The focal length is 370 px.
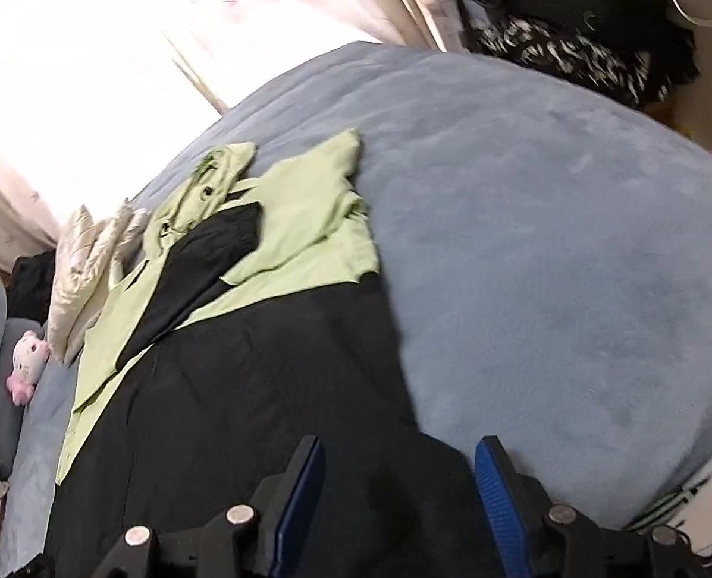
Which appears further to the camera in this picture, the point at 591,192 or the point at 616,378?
the point at 591,192

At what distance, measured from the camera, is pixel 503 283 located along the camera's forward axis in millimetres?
183

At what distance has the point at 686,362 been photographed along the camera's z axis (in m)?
0.099

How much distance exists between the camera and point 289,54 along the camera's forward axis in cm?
116.3

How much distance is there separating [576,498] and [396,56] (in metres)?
0.821

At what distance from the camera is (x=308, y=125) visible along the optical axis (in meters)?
0.594

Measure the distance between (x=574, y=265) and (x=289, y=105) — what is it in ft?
2.542

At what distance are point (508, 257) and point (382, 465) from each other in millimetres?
131

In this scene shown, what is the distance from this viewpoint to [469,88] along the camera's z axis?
1.322 feet

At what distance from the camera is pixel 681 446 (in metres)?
0.083

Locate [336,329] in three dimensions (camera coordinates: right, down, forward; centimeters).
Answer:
(-1.2, 2.3, 21.2)

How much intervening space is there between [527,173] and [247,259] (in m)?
0.276

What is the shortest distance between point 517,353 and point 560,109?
285mm

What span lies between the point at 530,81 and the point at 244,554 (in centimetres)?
49.5

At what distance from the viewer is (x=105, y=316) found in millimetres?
570

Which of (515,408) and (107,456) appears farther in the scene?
(107,456)

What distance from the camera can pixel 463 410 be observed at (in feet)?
0.483

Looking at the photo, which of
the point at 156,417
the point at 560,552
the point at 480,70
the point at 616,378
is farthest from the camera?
the point at 480,70

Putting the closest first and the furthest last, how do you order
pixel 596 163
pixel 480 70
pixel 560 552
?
pixel 560 552, pixel 596 163, pixel 480 70

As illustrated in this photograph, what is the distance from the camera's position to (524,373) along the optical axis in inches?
5.61

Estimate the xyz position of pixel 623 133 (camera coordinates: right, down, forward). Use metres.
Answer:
(0.217, -0.146, 0.227)

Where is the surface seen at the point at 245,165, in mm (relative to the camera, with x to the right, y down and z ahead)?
(-194, -220, 592)

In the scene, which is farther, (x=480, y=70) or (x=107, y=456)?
(x=480, y=70)
